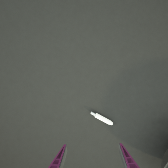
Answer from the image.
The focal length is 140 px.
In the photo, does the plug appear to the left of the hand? no
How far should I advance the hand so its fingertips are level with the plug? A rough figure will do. roughly 10 centimetres
